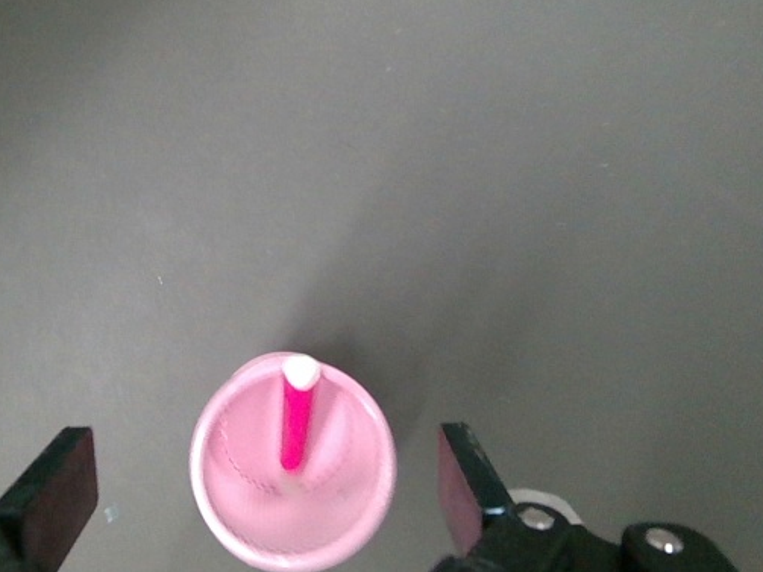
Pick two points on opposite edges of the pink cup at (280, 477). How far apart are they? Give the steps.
True size ~ 9.1 cm
Opposite edges: (218, 540), (366, 392)
Apparent size = sqrt((366 - 218)**2 + (540 - 392)**2) = 209 px
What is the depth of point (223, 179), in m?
0.37
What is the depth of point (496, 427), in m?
0.36
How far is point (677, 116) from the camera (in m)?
0.40
